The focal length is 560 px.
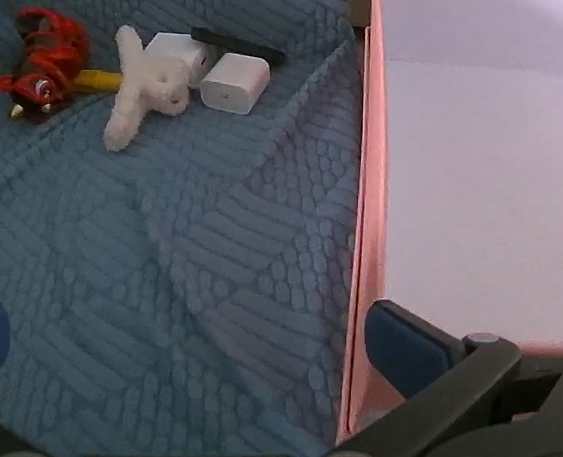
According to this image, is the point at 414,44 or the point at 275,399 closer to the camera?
the point at 275,399

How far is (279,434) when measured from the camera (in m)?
0.251

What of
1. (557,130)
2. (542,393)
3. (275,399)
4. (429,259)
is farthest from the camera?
(557,130)

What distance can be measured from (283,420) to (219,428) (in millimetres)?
30

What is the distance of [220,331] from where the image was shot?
28.6 centimetres

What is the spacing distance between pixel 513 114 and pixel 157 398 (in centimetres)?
31.8

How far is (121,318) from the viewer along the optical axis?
29.5cm

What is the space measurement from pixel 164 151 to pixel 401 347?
0.301m

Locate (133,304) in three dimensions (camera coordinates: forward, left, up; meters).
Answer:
(0.301, 0.081, -0.043)

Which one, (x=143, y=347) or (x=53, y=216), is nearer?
(x=143, y=347)

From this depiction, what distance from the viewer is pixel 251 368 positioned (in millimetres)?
271

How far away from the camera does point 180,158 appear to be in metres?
0.376

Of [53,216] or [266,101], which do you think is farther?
[266,101]

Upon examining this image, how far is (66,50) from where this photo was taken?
1.354 ft

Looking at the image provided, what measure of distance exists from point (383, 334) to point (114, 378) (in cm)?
19.4

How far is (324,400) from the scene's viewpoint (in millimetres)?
259

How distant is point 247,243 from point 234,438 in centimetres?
11.8

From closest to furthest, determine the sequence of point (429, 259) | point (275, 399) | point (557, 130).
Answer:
point (275, 399) → point (429, 259) → point (557, 130)

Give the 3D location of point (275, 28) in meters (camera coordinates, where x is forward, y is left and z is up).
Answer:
(0.450, 0.002, 0.167)

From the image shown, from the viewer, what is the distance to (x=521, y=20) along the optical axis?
0.397m

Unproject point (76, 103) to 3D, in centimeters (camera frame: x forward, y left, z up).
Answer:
(42.4, 16.5, 10.2)

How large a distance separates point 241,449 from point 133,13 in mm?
366

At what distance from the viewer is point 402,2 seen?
15.60 inches
